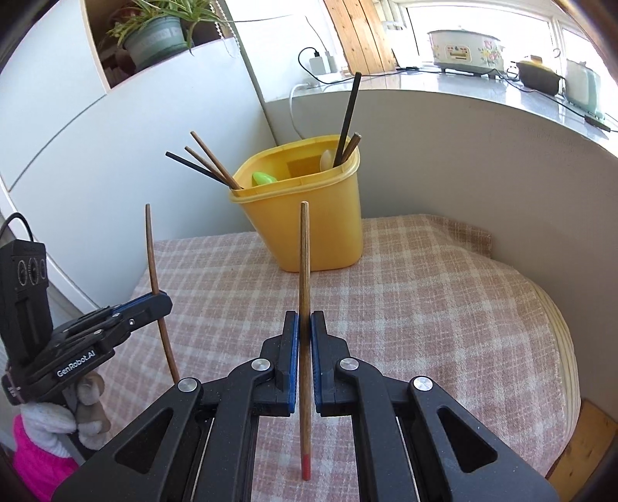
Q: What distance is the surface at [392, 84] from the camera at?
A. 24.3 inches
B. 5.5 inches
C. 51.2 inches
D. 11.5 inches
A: D.
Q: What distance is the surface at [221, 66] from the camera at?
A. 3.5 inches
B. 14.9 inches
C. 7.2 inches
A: B.
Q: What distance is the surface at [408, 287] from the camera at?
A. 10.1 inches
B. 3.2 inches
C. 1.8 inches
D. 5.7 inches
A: A.
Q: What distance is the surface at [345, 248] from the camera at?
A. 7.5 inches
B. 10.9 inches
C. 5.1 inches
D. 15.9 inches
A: B.
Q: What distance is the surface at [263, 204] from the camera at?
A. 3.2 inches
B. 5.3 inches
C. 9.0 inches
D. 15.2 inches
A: C.
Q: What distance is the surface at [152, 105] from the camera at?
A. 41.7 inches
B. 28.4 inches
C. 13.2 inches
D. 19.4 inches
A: C.
